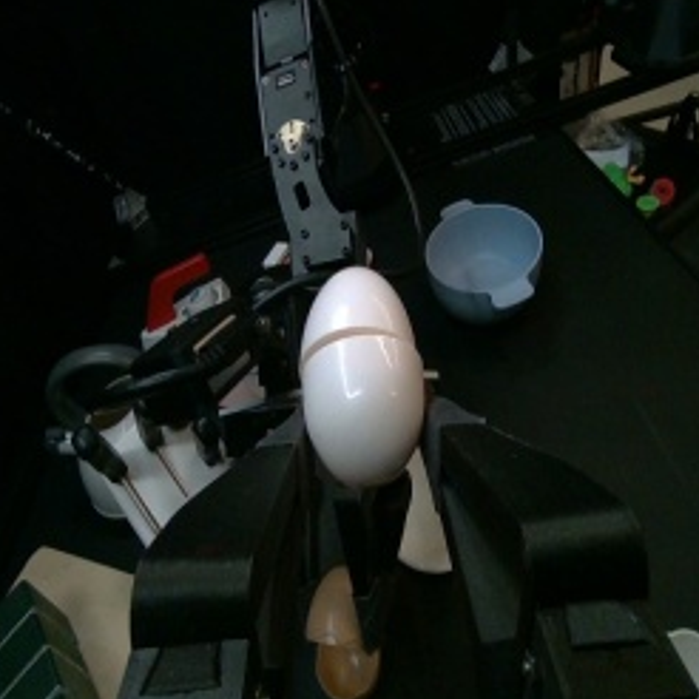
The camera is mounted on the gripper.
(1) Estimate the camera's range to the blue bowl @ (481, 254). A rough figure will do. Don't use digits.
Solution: fifty-four centimetres
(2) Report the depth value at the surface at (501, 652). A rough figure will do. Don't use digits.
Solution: ten centimetres
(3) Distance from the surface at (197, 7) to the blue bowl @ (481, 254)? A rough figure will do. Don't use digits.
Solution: forty-nine centimetres
